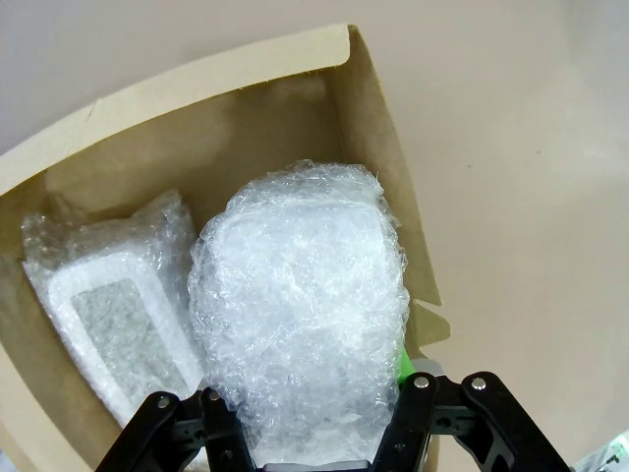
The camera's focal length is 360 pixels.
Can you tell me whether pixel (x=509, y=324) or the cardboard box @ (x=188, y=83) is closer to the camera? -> the cardboard box @ (x=188, y=83)
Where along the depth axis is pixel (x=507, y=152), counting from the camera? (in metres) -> 0.198 m
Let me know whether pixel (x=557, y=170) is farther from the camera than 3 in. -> yes
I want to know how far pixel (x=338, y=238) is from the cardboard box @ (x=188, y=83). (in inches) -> 2.4 in
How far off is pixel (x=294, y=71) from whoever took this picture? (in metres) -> 0.093 m
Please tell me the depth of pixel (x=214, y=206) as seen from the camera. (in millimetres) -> 190 mm
